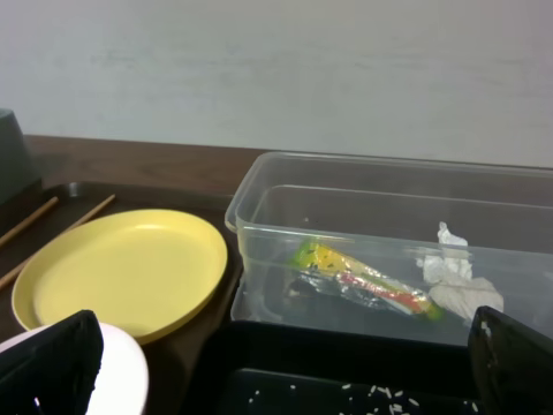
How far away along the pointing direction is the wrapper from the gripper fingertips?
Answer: About 163 millimetres.
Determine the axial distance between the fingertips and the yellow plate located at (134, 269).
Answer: Close to 231 millimetres.
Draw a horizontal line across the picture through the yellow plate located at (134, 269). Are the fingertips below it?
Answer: Yes.
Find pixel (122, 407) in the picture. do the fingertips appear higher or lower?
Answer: The fingertips are higher in the picture.
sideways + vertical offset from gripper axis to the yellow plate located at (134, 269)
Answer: You'd move 141 millimetres to the left and 135 millimetres down.
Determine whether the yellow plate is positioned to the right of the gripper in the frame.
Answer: No
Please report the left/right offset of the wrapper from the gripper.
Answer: From here, 45 millimetres to the right.
